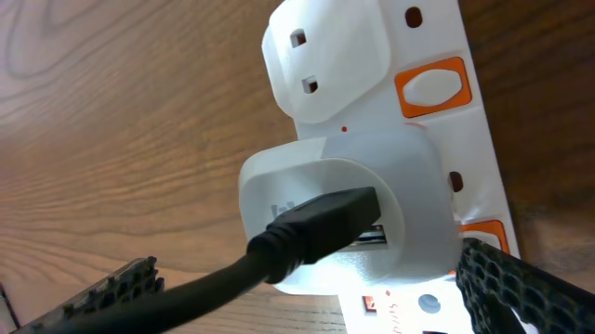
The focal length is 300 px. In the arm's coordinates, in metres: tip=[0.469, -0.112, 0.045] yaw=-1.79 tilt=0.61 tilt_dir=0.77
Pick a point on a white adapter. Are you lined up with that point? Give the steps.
White adapter: at (335, 186)
Where the gripper would land if it went straight down: (294, 275)
Gap right in the picture ≈ 0.015 m
Gap up in the picture ≈ 0.031 m
Picture right, in the arm's axes = (cos(yaw), sin(yaw)) = (cos(-1.79), sin(-1.79)) = (-0.217, -0.976)
Picture up, in the arm's axes = (-sin(yaw), cos(yaw)) = (0.976, -0.217)
Move = gap right × picture right + gap up × picture up = 0.015 × (-0.217, -0.976) + 0.031 × (0.976, -0.217) = (0.027, -0.021) m
New position = tip + move = (0.469, -0.112) + (0.027, -0.021) = (0.496, -0.133) m
Distance to move = √(0.027² + (-0.021)²) = 0.034 m
Lined up (within 0.02 m)? 0.034 ≥ 0.02, so no
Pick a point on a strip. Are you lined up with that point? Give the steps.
Strip: at (437, 37)
Where the gripper would land if it went straight down: (294, 275)
Gap right in the picture ≈ 0.034 m
Gap up in the picture ≈ 0.076 m
Picture right, in the arm's axes = (cos(yaw), sin(yaw)) = (cos(-1.79), sin(-1.79)) = (-0.217, -0.976)
Picture up, in the arm's axes = (-sin(yaw), cos(yaw)) = (0.976, -0.217)
Move = gap right × picture right + gap up × picture up = 0.034 × (-0.217, -0.976) + 0.076 × (0.976, -0.217) = (0.067, -0.050) m
New position = tip + move = (0.469, -0.112) + (0.067, -0.050) = (0.536, -0.162) m
Distance to move = √(0.067² + (-0.050)²) = 0.084 m
Lined up (within 0.02 m)? 0.084 ≥ 0.02, so no
